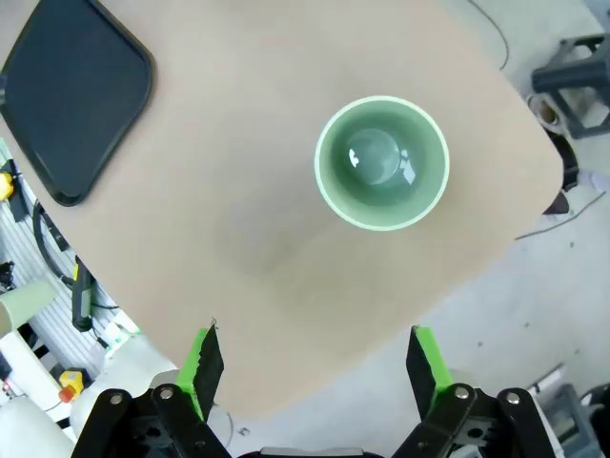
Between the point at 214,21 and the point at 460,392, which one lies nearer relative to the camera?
the point at 460,392

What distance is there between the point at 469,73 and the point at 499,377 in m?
1.449

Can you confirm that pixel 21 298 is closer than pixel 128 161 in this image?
No

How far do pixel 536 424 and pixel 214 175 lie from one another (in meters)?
0.391

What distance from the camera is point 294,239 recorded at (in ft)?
1.330

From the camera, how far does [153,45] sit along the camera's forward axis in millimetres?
364

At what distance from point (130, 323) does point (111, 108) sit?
0.454 metres

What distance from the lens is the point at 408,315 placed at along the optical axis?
41.0cm

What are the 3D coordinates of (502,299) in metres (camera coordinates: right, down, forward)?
(0.781, 0.243, 1.210)

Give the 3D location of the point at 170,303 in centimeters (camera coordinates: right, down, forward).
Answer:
(-19.2, 9.3, 45.8)

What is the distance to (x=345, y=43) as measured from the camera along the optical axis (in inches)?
13.21

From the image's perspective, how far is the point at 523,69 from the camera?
3.278 feet

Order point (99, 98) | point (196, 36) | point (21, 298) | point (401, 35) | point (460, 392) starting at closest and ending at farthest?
1. point (460, 392)
2. point (401, 35)
3. point (196, 36)
4. point (99, 98)
5. point (21, 298)

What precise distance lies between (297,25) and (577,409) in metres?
1.933

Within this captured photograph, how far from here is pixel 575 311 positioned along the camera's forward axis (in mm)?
1171

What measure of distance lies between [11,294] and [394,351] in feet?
4.337

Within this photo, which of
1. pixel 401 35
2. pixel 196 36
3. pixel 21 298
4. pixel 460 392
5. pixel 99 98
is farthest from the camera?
pixel 21 298

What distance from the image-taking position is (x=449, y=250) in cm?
38.0

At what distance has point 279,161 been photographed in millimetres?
383

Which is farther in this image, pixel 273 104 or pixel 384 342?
pixel 384 342

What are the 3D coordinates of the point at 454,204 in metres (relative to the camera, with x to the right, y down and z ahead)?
(0.167, -0.037, 0.365)

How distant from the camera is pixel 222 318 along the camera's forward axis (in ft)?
1.477

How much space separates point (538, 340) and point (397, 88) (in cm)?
141.5
